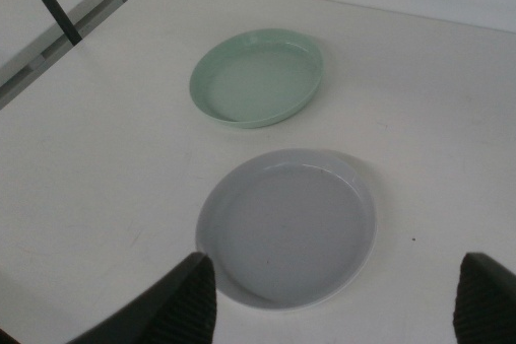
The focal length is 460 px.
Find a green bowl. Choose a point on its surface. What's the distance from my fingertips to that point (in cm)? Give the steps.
Where the fingertips would meet: pixel (333, 287), depth ~ 11.9 cm
Green bowl: pixel (257, 77), depth ~ 63.2 cm
Ahead = object depth - fingertip depth = 63.2 - 11.9 = 51.3 cm
Right of the fingertips ~ -7.3 cm
Down from the fingertips ~ -15.1 cm
Straight-line distance = sqrt(ahead**2 + right**2 + down**2) = sqrt(51.3**2 + (-7.3)**2 + (-15.1)**2) = 54.0 cm
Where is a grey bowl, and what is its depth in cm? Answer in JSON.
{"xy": [289, 225], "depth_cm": 47.6}
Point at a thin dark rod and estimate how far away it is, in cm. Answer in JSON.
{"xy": [53, 8], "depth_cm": 73.7}
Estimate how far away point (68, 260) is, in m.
0.501
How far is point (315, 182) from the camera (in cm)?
50.4
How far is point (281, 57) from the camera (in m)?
0.651
